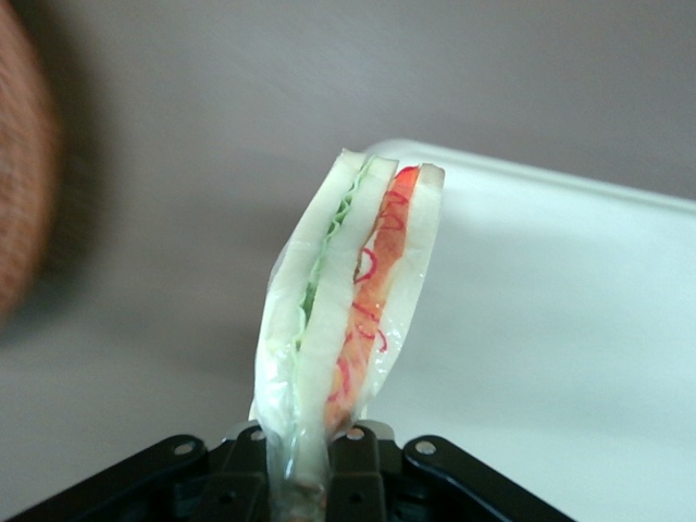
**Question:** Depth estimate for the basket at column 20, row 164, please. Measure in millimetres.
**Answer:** ~201 mm

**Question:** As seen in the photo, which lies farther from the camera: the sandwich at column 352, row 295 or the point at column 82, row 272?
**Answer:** The point at column 82, row 272

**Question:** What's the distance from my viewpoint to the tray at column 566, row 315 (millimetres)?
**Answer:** ~266 mm

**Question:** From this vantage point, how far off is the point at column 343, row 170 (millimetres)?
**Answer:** ~169 mm

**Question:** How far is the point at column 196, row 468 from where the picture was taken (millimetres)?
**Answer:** ~106 mm

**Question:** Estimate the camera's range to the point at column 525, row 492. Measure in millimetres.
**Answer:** ~93 mm

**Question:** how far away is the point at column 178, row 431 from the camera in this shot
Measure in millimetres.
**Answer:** ~307 mm

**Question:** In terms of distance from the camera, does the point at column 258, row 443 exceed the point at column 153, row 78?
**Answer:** No

